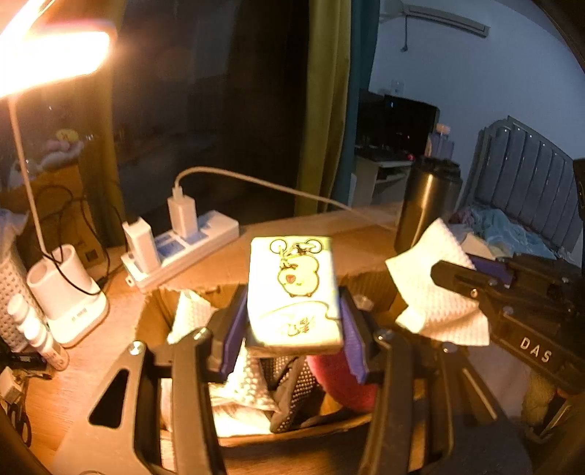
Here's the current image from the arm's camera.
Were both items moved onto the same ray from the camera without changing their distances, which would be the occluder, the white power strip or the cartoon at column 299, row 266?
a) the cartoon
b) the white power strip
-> a) the cartoon
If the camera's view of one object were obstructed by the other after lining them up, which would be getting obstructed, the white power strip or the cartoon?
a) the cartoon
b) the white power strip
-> b) the white power strip
